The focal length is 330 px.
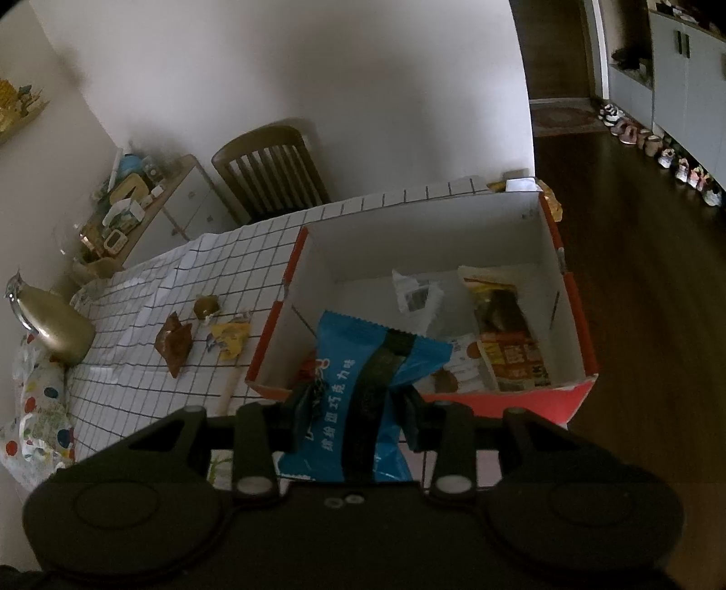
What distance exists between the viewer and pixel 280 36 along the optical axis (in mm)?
800

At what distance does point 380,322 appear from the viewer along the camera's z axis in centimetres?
40.6

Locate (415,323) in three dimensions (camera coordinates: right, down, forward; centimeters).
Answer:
(5.8, 1.4, 32.4)

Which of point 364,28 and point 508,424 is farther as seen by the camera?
point 364,28

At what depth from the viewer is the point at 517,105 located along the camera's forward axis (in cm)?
90.8

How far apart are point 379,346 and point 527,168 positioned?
51.07 inches

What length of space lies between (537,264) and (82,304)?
1.134 meters

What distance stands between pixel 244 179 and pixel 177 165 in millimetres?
310

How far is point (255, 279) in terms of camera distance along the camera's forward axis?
551 mm

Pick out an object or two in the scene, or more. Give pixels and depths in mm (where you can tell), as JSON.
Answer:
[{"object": "blue snack packet", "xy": [363, 363], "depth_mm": 119}, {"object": "red box", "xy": [426, 213], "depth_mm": 353}, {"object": "gold jug", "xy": [49, 327]}, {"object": "wooden chair", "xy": [268, 172], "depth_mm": 1218}]

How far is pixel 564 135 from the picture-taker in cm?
174.2

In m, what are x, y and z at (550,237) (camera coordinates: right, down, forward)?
(0.179, -0.066, 0.271)

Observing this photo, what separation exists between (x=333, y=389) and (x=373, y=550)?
8.0 cm

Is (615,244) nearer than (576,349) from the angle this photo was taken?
No

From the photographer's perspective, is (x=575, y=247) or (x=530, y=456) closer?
(x=530, y=456)

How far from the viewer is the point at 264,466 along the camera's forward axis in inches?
2.49

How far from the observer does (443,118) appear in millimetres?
1002

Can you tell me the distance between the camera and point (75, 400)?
56.5 cm
